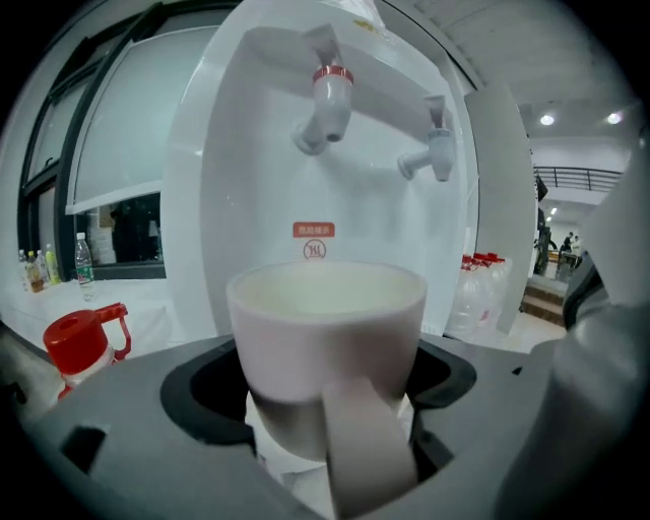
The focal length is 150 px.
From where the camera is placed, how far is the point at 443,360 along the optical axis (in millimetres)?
58

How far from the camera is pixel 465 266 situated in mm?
467

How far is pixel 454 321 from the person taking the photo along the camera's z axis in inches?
17.92
